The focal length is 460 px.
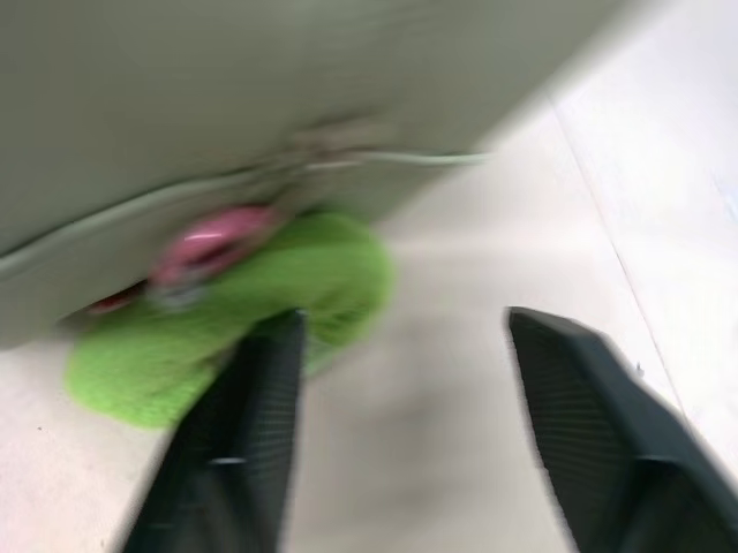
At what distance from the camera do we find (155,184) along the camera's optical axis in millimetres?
64

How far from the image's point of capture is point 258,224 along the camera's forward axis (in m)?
0.08

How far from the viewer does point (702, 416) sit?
0.622ft

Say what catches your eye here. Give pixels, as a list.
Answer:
- pink clasp [213, 248]
- green plush keychain [230, 323]

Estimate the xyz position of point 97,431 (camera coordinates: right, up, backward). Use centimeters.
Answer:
(-6.0, -3.5, -10.2)

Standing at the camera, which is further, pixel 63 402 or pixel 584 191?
pixel 584 191

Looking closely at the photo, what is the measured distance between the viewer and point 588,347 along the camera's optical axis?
0.248 feet

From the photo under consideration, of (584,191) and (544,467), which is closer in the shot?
(544,467)

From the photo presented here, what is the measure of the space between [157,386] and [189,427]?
4.1 centimetres

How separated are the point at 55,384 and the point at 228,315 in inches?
1.75

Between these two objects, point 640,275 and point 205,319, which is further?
point 640,275

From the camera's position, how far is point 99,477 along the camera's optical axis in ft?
0.33

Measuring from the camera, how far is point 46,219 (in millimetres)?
61

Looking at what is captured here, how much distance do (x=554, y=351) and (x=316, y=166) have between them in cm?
5.2

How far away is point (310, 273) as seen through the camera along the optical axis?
9.7 centimetres

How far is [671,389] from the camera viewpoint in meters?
0.19

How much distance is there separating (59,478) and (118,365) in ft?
0.09

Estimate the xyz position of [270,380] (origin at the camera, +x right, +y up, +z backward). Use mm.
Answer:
(-14, -16, -70)
